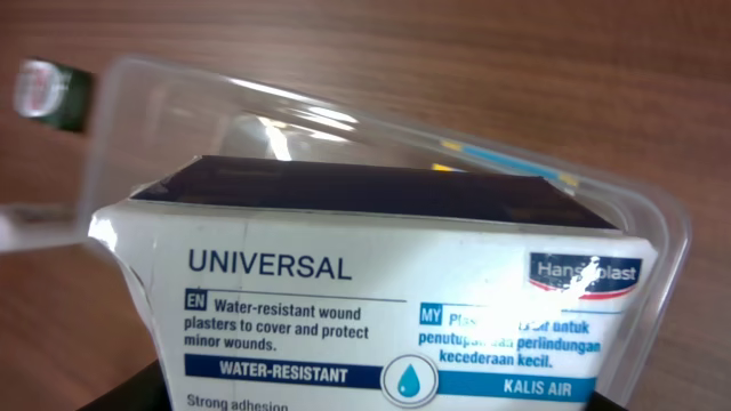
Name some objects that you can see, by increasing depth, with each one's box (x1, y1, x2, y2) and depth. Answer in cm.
1. clear plastic container: [78, 56, 691, 404]; 35.4 cm
2. small green bottle: [15, 59, 93, 132]; 36.4 cm

